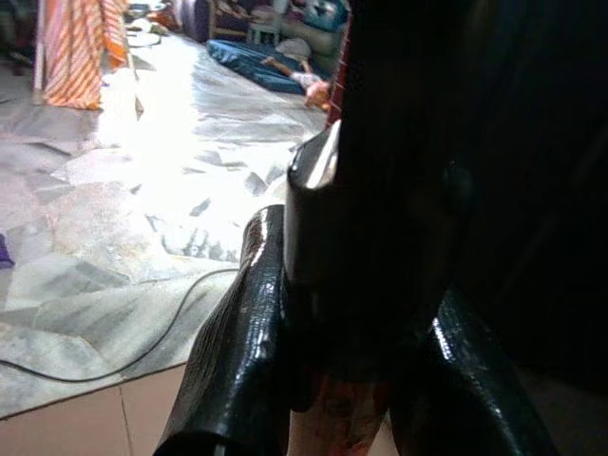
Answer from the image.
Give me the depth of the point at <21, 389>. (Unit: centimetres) around 83.7 centimetres
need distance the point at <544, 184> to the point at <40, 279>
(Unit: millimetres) around 1328 millimetres
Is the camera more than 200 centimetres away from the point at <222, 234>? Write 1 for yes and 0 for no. 0
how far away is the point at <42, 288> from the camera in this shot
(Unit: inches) around 41.7 inches
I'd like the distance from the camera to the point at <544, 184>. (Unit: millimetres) around 879 millimetres
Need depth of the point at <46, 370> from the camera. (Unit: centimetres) around 87.8 centimetres
